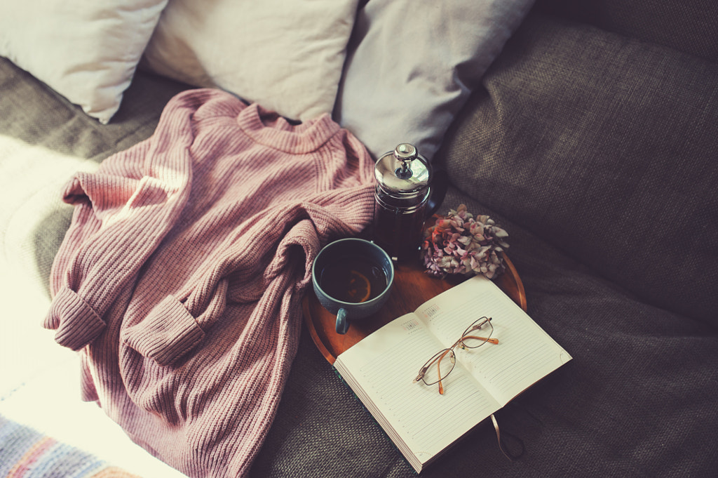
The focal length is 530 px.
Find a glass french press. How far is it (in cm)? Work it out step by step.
Location: (405, 201)
Edges: (396, 260), (412, 144)
Size in pixels = √((412 − 396)² + (260 − 144)²) = 117 px
Real size ≈ 17.8 cm
Depth = focal length × real size ÷ size in pixels = 530 × 17.8 ÷ 117 = 80.6 cm
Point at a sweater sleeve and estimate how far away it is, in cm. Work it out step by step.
Location: (116, 228)
Edges: (56, 340), (183, 111)
Size in pixels = √((183 − 56)² + (340 − 111)²) = 262 px
Real size ≈ 44.3 cm
Depth = focal length × real size ÷ size in pixels = 530 × 44.3 ÷ 262 = 89.6 cm
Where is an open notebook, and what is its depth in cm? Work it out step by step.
Location: (465, 382)
Edges: (366, 406), (538, 328)
Size in pixels = √((538 − 366)² + (406 − 328)²) = 189 px
Real size ≈ 27.3 cm
Depth = focal length × real size ÷ size in pixels = 530 × 27.3 ÷ 189 = 76.6 cm
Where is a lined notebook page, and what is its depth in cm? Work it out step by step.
Location: (411, 397)
Edges: (362, 340), (465, 432)
Size in pixels = √((465 − 362)² + (432 − 340)²) = 138 px
Real size ≈ 19.3 cm
Depth = focal length × real size ÷ size in pixels = 530 × 19.3 ÷ 138 = 74.1 cm
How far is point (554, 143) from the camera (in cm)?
93.5
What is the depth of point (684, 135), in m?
0.838
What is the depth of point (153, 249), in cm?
86.8
